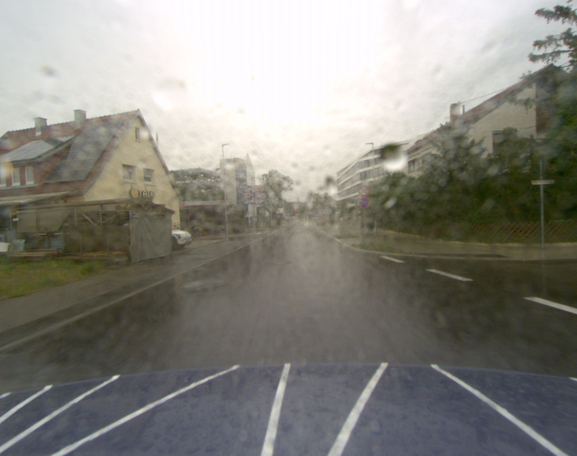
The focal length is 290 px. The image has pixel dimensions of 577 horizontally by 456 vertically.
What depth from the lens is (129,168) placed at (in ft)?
61.7

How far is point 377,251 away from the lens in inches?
510

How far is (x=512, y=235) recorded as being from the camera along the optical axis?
35.4ft

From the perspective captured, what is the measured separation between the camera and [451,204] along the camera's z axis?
12833 mm

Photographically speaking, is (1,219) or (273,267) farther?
(1,219)

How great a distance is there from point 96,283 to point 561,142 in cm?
1575

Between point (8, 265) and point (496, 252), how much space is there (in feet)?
60.9

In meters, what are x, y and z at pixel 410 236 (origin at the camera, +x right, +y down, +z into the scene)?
(7.60, 0.49, 17.91)

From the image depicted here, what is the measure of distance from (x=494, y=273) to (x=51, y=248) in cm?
1798

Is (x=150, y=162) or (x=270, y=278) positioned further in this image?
(x=150, y=162)

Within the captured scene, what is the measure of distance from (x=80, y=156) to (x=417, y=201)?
64.1 ft

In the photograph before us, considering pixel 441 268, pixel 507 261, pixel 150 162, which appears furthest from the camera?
pixel 150 162

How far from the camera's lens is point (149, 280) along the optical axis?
345 inches

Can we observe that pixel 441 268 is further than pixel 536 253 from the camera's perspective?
Yes

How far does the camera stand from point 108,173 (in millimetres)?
17108

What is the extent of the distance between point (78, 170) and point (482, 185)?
2077cm

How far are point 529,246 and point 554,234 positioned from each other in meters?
0.87

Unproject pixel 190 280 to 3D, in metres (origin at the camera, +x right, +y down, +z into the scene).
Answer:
(-3.02, 1.62, 8.84)

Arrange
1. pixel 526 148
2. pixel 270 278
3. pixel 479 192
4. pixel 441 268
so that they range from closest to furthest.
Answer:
pixel 270 278, pixel 526 148, pixel 479 192, pixel 441 268

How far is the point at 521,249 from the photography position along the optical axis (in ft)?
35.0

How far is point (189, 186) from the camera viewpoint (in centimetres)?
6485

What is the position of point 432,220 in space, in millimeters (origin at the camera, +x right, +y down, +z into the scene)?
(7327, -390, 14547)

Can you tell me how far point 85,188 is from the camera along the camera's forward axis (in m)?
15.5
